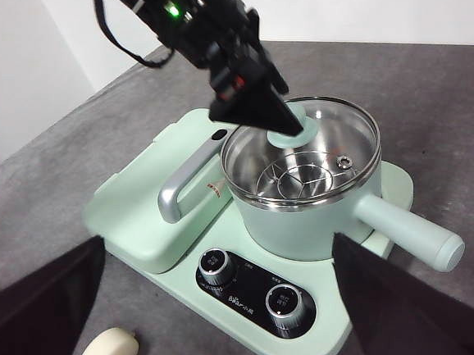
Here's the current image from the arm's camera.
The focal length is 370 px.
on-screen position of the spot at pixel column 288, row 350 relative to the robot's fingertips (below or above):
below
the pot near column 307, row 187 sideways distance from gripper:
right by 8 cm
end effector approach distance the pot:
21 cm
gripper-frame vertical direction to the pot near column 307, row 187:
down
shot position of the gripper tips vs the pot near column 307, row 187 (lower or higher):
lower
